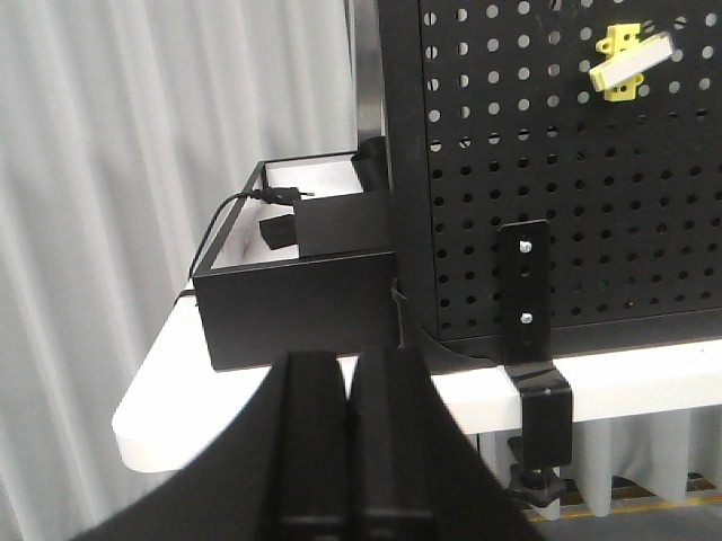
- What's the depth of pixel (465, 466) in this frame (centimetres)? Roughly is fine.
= 7
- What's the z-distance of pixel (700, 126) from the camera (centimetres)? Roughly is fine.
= 31
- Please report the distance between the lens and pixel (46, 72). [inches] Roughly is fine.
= 38
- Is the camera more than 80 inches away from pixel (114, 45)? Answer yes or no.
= No
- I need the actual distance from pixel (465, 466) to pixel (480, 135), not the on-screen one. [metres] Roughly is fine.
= 0.25
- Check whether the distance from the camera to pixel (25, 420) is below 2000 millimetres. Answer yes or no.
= Yes
